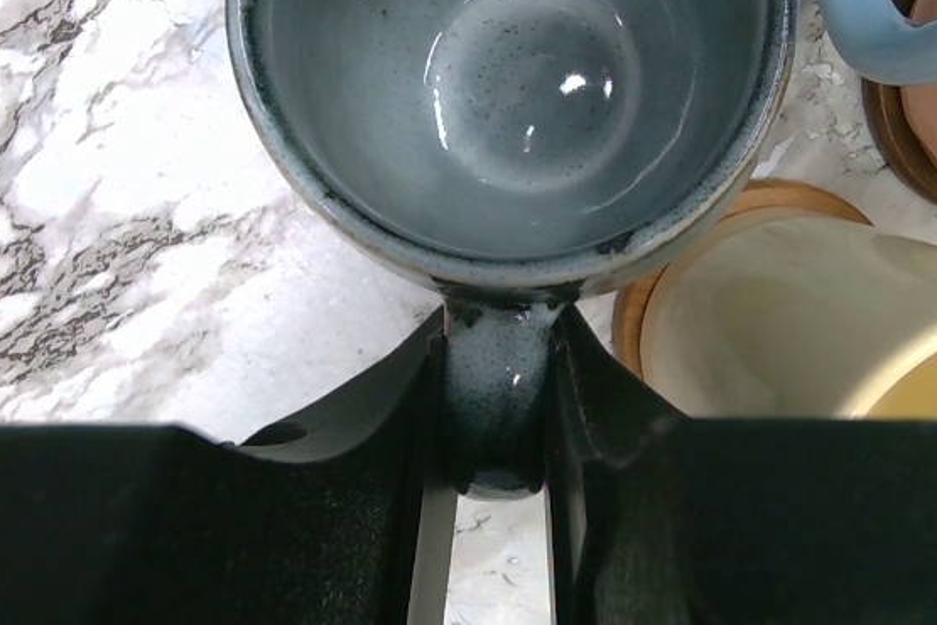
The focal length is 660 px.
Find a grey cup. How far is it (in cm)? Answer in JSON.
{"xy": [510, 26], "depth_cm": 14.3}
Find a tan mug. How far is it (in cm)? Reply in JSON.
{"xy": [799, 313], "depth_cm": 12.7}
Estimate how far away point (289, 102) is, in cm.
11.5
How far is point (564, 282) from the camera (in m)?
0.107
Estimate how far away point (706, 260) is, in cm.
18.3
